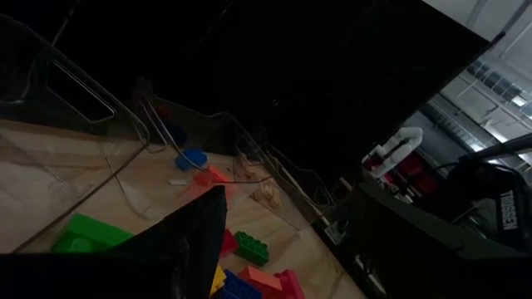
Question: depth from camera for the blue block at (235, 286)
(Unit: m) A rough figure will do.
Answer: ~0.34 meters

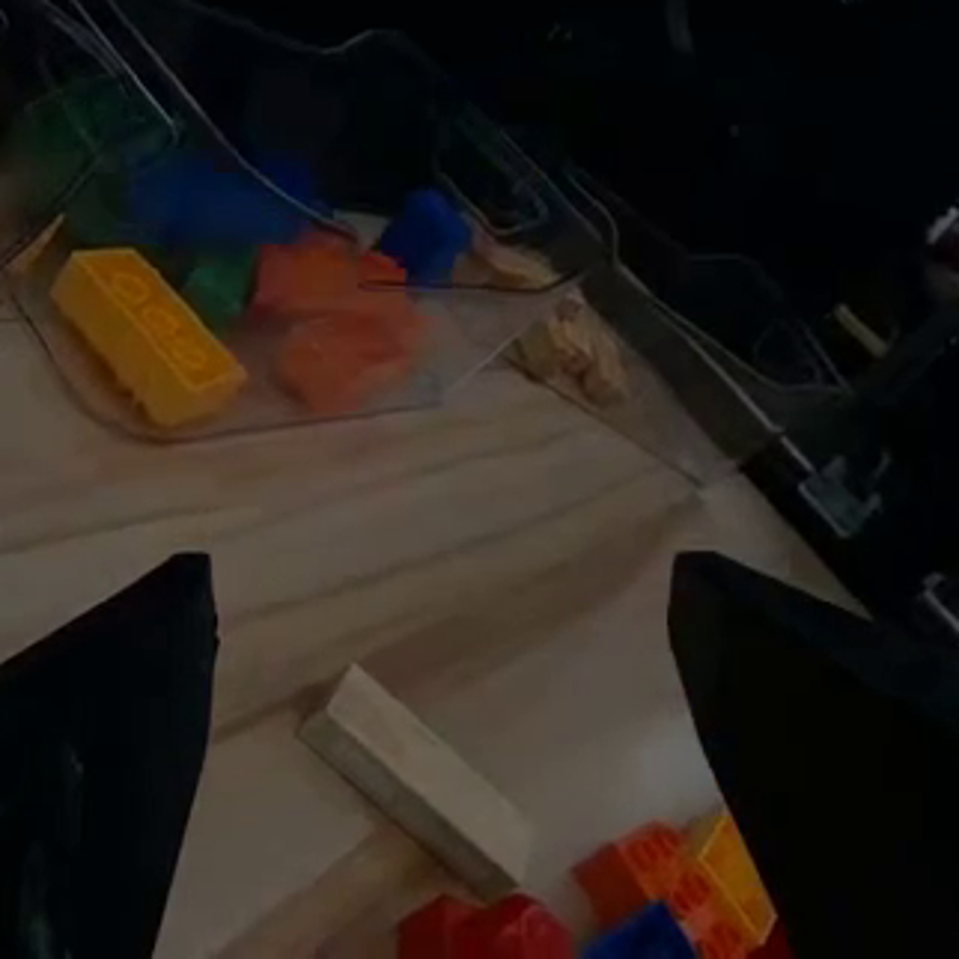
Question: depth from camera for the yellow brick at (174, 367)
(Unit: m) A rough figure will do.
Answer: ~0.33 meters

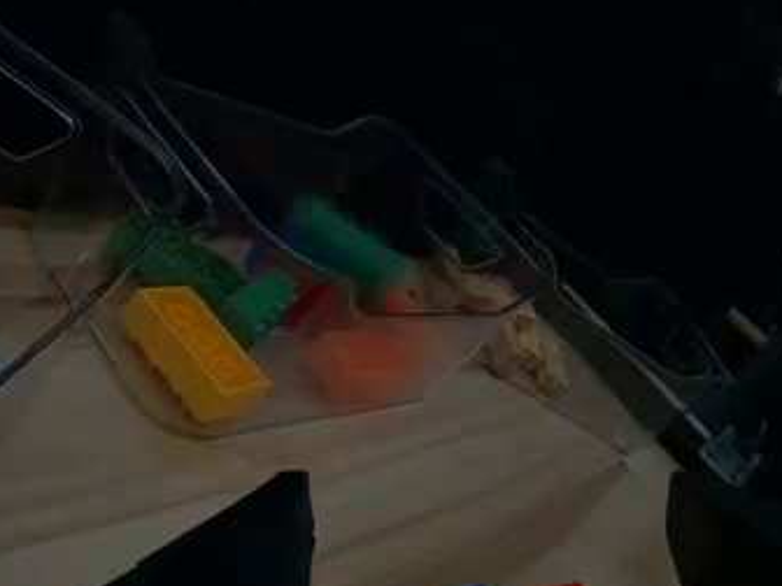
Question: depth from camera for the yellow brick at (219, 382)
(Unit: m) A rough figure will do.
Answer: ~0.34 meters

